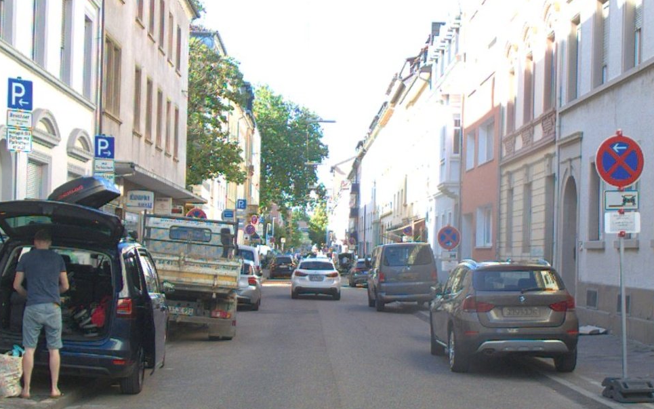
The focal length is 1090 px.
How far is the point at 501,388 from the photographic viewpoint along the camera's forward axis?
13617mm

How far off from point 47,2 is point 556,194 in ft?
41.7

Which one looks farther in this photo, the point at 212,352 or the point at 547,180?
the point at 547,180

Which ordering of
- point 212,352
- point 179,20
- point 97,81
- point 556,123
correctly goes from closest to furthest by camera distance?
point 212,352, point 556,123, point 97,81, point 179,20

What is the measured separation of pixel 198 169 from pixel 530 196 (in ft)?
95.3

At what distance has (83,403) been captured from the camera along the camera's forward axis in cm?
1166

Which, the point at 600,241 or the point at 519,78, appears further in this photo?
the point at 519,78

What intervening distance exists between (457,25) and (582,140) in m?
21.9

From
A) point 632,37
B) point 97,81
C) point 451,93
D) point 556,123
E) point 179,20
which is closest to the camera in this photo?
point 632,37

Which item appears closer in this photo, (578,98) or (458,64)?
(578,98)

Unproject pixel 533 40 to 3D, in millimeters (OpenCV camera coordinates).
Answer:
(5695, -4313, 30474)

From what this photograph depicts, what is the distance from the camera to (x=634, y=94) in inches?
834

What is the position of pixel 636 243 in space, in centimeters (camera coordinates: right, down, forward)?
(580, 71, 2056)

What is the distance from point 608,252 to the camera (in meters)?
22.6

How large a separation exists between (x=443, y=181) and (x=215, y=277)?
26749 mm

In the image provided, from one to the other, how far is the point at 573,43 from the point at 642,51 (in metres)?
5.42

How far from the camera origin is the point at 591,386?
13.6 metres

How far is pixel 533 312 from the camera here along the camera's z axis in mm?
14984

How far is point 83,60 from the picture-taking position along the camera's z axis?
90.9 feet

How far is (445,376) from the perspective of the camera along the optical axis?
1459cm

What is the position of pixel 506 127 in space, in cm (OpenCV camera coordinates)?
(565, -231, 3461)

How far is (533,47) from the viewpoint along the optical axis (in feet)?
99.7

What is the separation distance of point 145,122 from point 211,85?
81.6 ft
